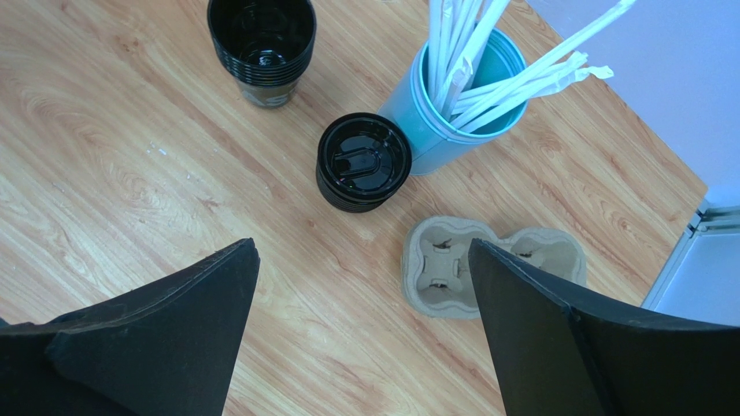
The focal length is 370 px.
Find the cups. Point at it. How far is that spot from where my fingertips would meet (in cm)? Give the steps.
Where the fingertips would meet: at (363, 249), depth ~ 14.9 cm
Cups: at (261, 44), depth ~ 37.4 cm
Forward = object depth - fingertip depth = 37.4 - 14.9 = 22.5 cm
Right of the fingertips ~ -10.4 cm
Down from the fingertips ~ -18.1 cm
Straight-line distance = sqrt(forward**2 + right**2 + down**2) = sqrt(22.5**2 + (-10.4)**2 + (-18.1)**2) = 30.7 cm
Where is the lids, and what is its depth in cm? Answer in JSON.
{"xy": [362, 162], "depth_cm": 36.8}
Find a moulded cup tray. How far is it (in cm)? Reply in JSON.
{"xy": [440, 266], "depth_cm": 42.7}
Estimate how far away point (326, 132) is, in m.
0.355
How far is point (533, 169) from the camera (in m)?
0.500
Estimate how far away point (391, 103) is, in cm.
38.5
